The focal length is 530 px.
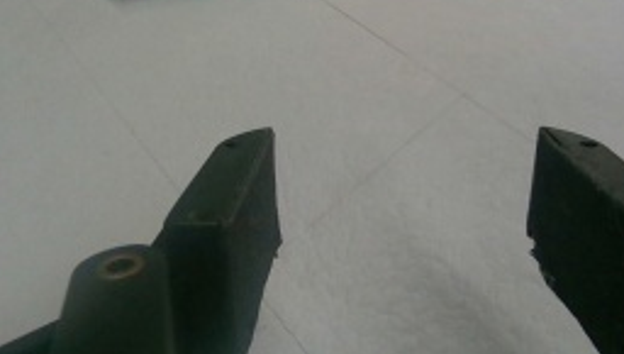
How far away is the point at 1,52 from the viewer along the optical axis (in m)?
0.242

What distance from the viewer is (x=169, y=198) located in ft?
0.594

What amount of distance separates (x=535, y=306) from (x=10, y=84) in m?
0.218

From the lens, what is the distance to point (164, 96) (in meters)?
0.207

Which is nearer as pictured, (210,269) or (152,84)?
(210,269)

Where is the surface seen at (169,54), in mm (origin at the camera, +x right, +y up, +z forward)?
(-58, 50, 218)

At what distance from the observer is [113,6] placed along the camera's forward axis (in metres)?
0.244

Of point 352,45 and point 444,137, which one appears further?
point 352,45

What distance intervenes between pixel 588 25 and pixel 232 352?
17.2 cm

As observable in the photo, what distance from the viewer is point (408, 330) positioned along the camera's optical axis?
0.142 meters

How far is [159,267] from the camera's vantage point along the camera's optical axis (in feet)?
0.228

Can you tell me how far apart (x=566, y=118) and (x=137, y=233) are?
0.143 m

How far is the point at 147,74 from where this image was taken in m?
0.215

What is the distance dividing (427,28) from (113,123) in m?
0.124

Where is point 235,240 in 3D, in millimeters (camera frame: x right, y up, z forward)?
(-10, -9, 75)

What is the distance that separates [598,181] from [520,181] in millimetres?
83

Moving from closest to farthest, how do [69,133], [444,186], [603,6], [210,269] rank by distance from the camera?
1. [210,269]
2. [444,186]
3. [603,6]
4. [69,133]

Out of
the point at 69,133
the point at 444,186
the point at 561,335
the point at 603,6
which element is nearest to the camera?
the point at 561,335

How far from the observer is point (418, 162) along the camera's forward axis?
168 millimetres

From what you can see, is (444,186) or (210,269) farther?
(444,186)

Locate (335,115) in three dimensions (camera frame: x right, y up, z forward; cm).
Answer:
(0.8, 2.1, 18.4)

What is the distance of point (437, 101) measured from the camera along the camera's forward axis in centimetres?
17.8

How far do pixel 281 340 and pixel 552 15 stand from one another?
0.148 metres
